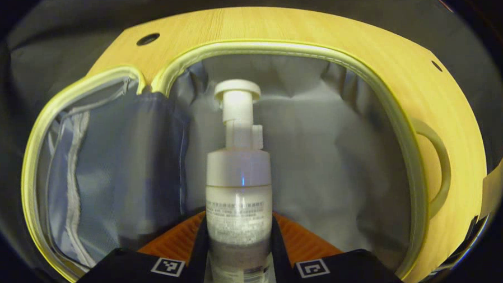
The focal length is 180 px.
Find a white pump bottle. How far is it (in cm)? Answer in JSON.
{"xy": [239, 208], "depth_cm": 9.8}
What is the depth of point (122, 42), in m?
0.298
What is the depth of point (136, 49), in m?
0.277
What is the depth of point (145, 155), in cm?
11.5
